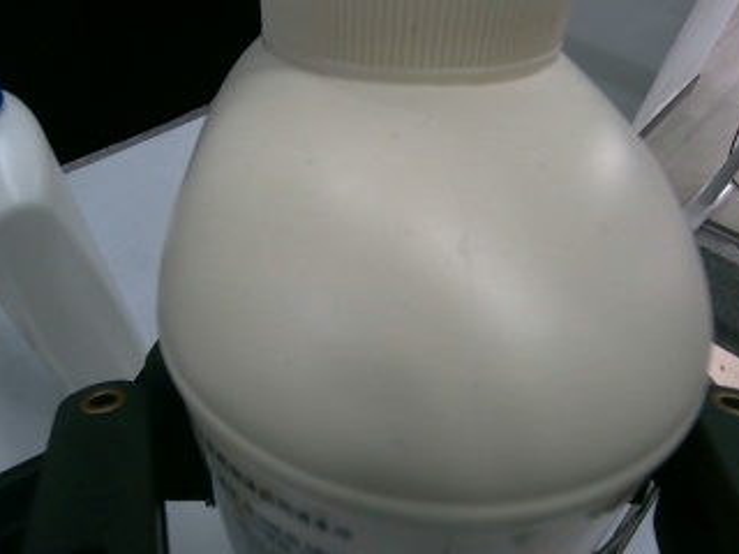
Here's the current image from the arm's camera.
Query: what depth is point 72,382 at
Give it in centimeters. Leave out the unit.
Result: 26.7
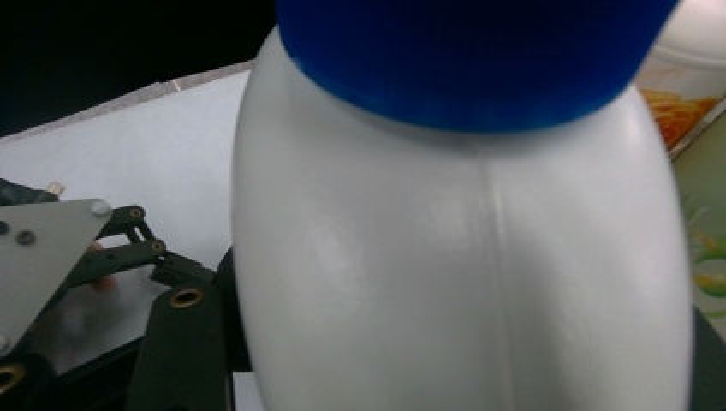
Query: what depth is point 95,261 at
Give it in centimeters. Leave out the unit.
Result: 18.5
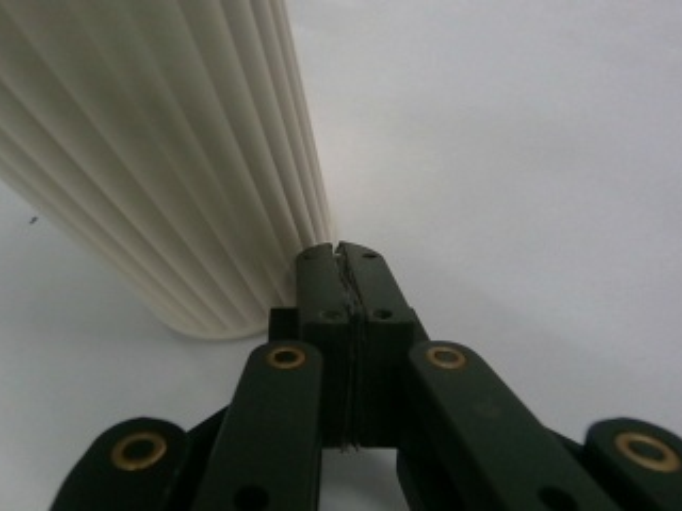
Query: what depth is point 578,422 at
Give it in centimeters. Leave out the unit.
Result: 10.1
